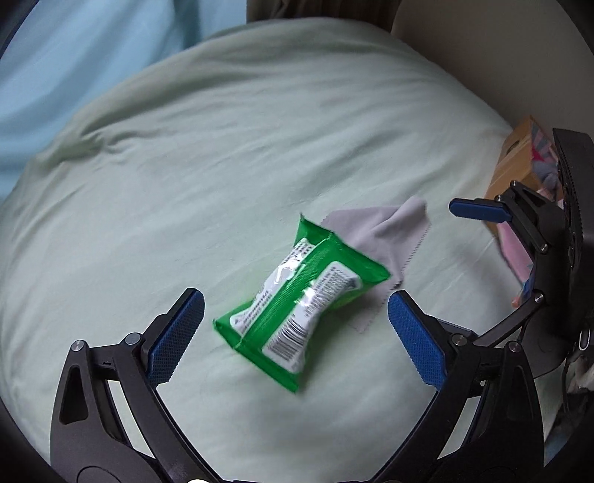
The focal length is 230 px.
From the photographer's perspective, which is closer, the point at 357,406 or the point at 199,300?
the point at 199,300

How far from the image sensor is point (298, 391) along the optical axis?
134 mm

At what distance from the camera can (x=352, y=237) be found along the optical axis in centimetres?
18.3

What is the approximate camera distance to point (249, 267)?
0.555ft

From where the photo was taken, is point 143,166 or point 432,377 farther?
point 143,166

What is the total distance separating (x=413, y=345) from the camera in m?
0.080

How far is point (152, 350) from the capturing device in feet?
0.201

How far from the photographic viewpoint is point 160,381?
6.0cm

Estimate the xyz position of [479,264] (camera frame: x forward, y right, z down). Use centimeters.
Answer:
(19.1, 20.2, 3.7)

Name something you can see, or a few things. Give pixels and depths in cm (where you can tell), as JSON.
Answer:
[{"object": "sheet", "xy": [185, 167], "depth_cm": 20.4}, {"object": "box", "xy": [516, 163]}, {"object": "green wet-wipe pack", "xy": [303, 304], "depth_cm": 13.1}]

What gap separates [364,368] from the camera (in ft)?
0.472

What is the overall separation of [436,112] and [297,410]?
0.457 metres

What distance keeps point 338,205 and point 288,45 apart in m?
0.326

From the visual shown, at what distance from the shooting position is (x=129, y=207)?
17.9 centimetres

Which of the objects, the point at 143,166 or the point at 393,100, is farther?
the point at 393,100

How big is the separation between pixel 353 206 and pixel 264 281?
0.102m

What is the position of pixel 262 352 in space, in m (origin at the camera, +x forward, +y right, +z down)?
(0.128, -0.022, 0.076)

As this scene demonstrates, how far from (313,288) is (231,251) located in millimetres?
75
